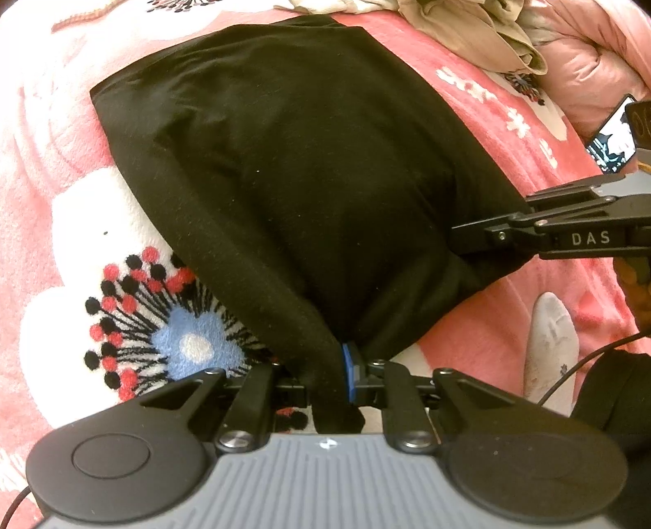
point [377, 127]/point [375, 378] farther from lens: Point [377, 127].
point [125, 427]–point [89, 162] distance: 7 inches.
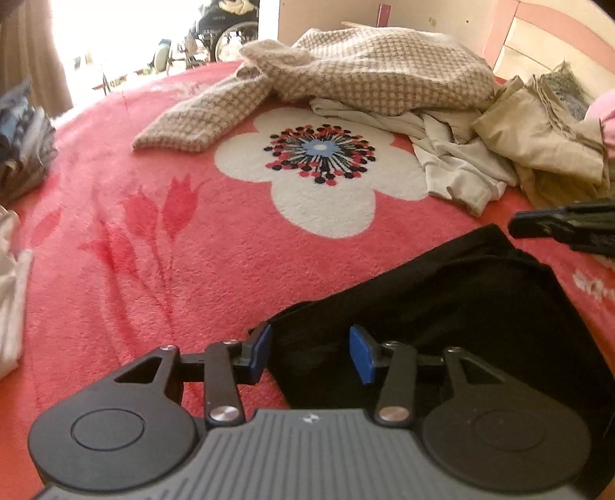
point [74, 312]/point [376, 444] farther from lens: Point [74, 312].
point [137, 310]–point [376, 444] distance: 7 inches.
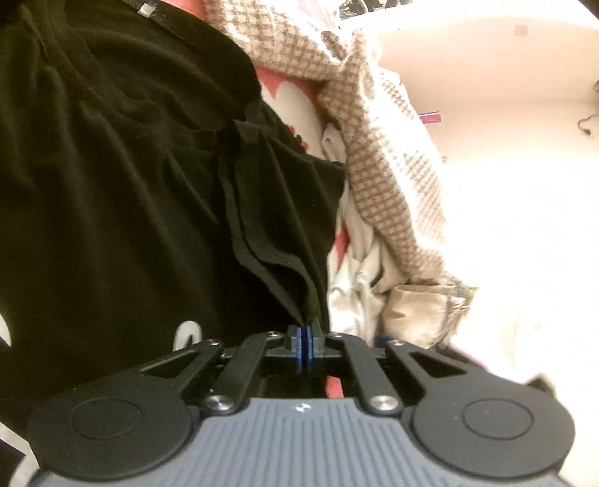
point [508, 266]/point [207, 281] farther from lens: Point [508, 266].
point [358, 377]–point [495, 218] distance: 66 inches.
